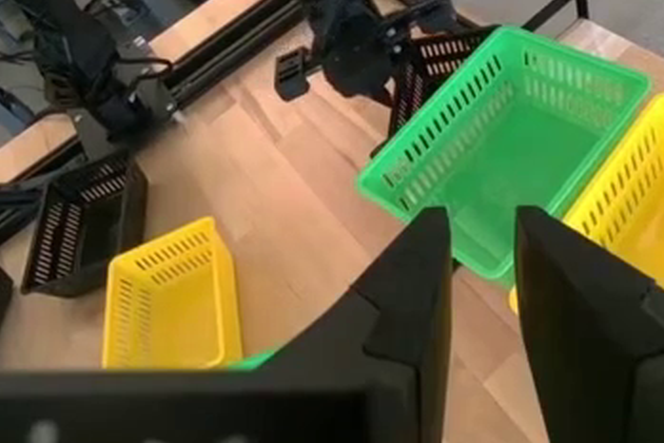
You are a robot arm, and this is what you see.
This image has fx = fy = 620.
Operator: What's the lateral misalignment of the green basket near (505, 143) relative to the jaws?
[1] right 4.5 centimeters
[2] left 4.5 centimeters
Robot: 1
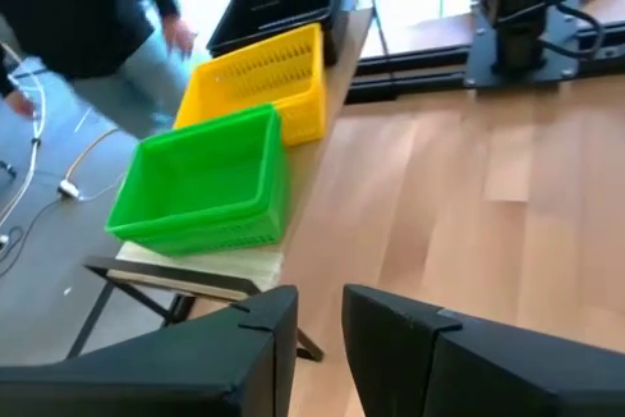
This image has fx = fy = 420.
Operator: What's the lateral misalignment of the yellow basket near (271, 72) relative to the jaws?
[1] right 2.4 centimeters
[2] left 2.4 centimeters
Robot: 2
